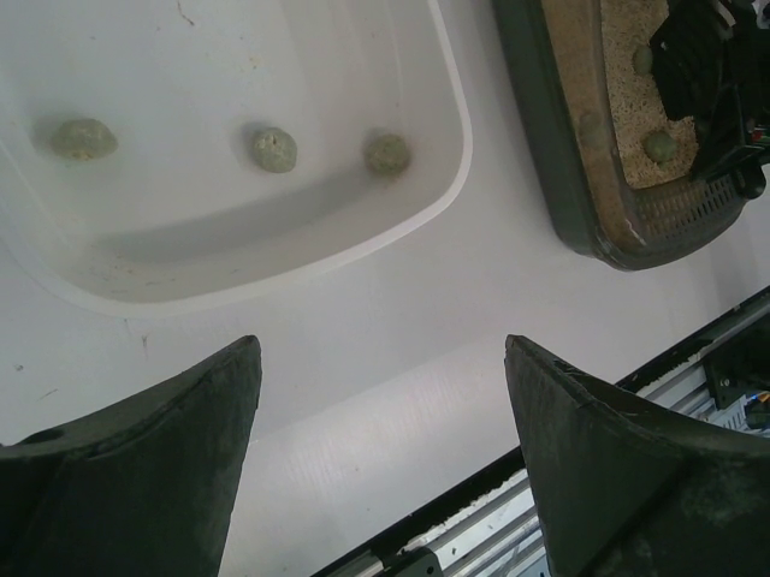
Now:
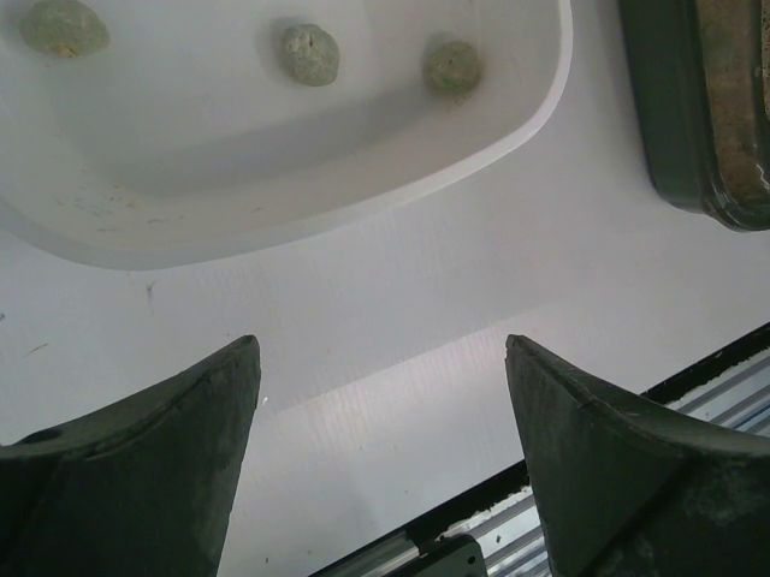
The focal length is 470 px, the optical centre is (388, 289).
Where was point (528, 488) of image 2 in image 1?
[478, 502]
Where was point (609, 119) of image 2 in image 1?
[517, 187]
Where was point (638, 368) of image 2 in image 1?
hidden
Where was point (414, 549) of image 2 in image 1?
[378, 564]
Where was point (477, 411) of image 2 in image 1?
[426, 434]
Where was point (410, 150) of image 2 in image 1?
[356, 219]
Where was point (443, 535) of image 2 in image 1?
[404, 549]
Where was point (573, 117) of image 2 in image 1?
[487, 186]
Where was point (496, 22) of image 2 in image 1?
[417, 121]
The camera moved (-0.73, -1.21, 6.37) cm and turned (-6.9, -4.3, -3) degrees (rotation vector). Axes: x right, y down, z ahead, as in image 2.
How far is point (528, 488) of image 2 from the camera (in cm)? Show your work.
Same point in image 1: (478, 502)
Lens distortion: small
Without the rotation = (478, 502) rotated by (6.9, 4.3, 3) degrees = (501, 445)
Shift in y = 445 - 488 = -43 px
Pixels from centre = 445 - 289 = 156 px
Depth = (focal length · move down - pixels from centre · move ahead) / shift = (470 · (-1.21) - 156 · 6.37) / (-43) = (-568.7 - 993.72) / (-43) = -1562.42 / (-43) = 36.3 cm
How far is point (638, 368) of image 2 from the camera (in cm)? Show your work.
Same point in image 1: hidden, so can't triangulate
Depth by eye ≈ 39.3 cm
